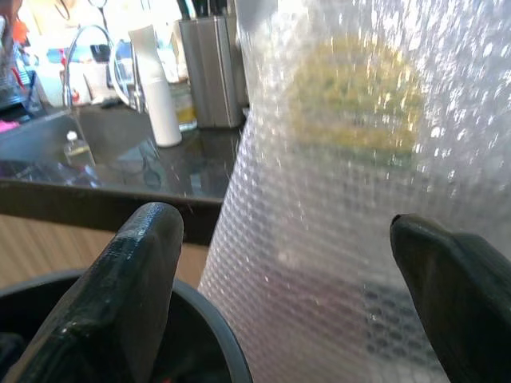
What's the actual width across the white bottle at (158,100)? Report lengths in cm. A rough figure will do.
approx. 5 centimeters

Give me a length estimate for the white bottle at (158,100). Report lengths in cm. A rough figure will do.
approx. 23 centimeters

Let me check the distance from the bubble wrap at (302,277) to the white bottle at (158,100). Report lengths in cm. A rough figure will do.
approx. 56 centimeters

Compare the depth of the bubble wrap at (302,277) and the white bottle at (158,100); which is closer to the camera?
the bubble wrap

